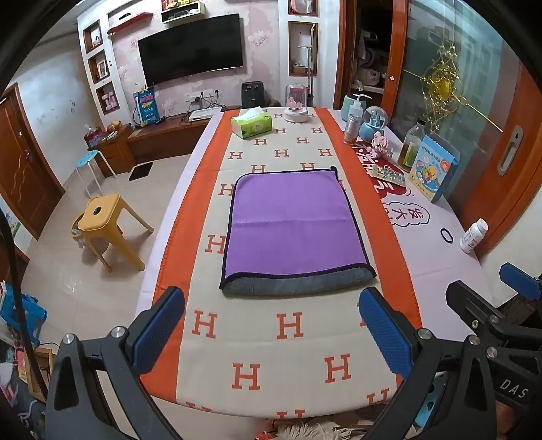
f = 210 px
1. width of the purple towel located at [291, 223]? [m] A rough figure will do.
0.30
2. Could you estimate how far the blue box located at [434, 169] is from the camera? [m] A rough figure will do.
0.46
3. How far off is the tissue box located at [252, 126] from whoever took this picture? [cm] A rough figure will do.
70
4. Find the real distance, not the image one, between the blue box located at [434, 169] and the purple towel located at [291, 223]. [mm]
467
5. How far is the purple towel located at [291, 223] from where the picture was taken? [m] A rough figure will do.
0.46
